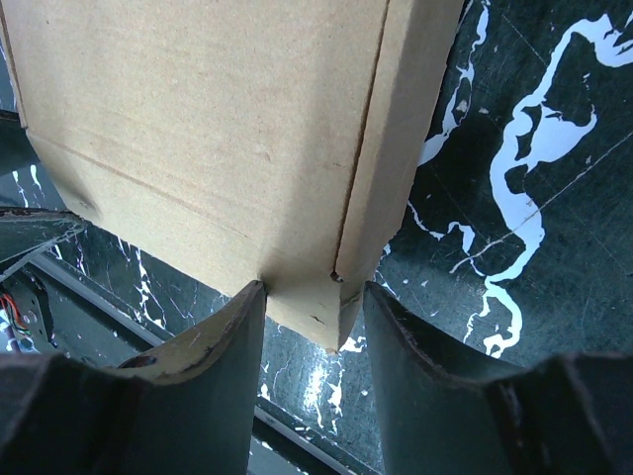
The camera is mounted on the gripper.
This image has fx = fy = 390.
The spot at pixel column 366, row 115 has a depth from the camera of 9.6 centimeters.
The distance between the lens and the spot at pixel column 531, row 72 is 11.9 centimeters.
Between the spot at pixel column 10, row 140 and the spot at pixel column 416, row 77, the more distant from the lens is the spot at pixel column 10, row 140.
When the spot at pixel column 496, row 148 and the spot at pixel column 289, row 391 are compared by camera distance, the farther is the spot at pixel column 289, row 391.
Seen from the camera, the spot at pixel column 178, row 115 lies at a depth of 12.9 centimeters.
